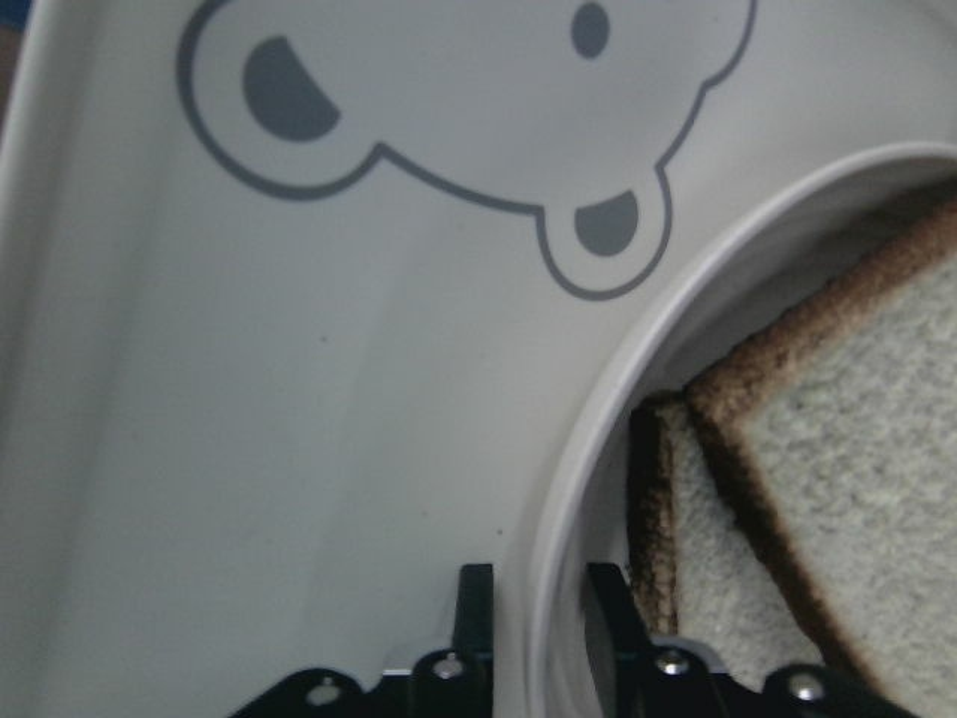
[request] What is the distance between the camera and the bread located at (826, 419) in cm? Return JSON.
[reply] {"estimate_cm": 13.9}
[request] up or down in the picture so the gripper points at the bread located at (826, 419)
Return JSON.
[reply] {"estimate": "up"}
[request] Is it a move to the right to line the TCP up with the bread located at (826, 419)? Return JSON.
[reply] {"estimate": true}
